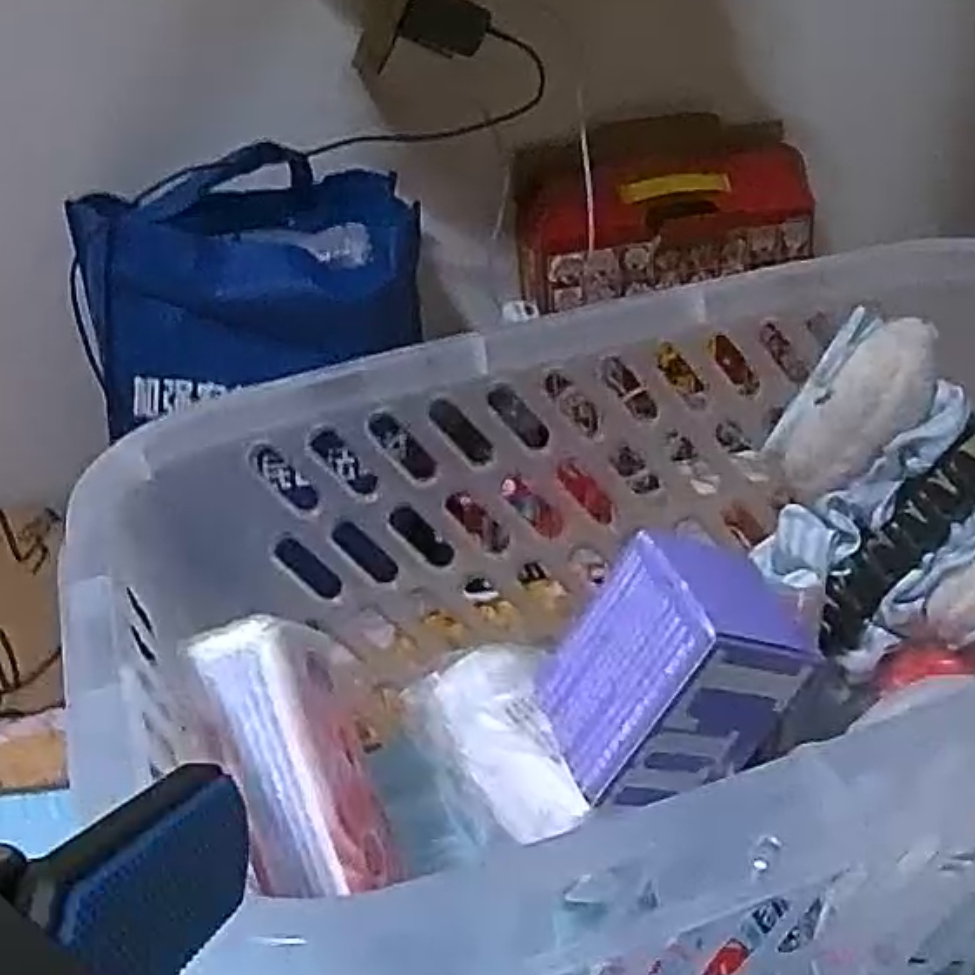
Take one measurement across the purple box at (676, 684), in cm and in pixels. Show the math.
Physical span: about 6.7 cm
Endpoints: (591, 803), (759, 571)
Span in pixels = sqrt((759 - 591)^2 + (803 - 571)^2) = 286 px
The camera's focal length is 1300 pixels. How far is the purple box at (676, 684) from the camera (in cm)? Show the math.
Depth = focal length * physical span / span in pixels = 1300 * 6.7 / 286 = 30.5 cm
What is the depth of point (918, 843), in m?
0.196
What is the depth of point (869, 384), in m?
0.327
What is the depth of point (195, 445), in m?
0.313
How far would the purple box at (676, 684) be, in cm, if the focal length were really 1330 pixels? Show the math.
Depth = focal length * physical span / span in pixels = 1330 * 6.7 / 286 = 31.2 cm
